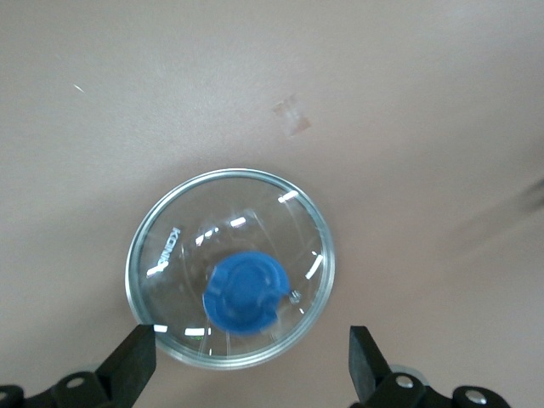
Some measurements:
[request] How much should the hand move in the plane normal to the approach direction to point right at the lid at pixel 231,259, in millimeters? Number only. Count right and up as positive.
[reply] (-20, 20)
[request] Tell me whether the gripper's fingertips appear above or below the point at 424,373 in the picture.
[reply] above
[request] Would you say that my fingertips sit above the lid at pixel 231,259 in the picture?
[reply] nope
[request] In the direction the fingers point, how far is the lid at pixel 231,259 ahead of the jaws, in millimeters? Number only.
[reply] 67
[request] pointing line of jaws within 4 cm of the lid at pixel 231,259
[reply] yep
